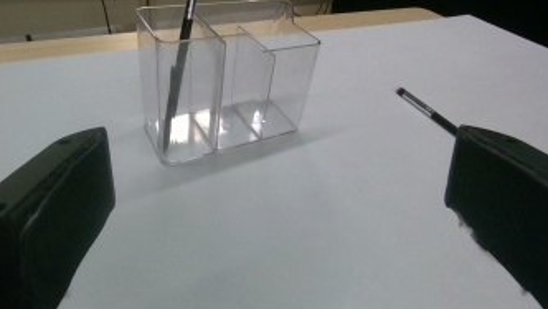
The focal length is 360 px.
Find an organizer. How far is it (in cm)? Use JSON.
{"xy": [251, 50], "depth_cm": 24.3}
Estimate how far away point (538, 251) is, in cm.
6.2
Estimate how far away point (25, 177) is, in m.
0.065
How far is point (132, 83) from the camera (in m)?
0.357
